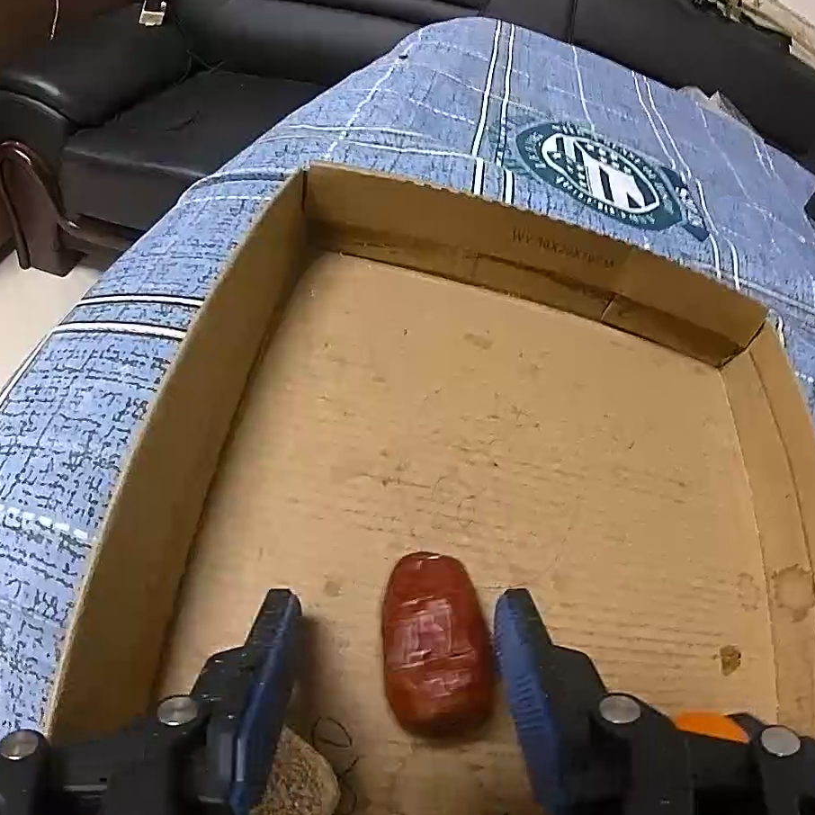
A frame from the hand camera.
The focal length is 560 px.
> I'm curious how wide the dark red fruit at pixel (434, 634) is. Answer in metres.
0.02
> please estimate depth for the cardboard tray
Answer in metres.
0.18
